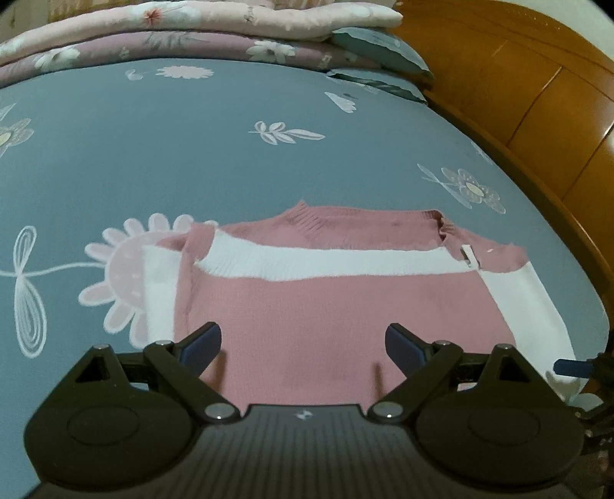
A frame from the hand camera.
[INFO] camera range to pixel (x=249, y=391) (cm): 15.2
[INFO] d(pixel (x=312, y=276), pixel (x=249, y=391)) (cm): 10.2
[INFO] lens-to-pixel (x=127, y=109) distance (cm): 37.4
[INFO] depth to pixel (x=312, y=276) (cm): 22.1
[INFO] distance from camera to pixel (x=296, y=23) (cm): 70.2
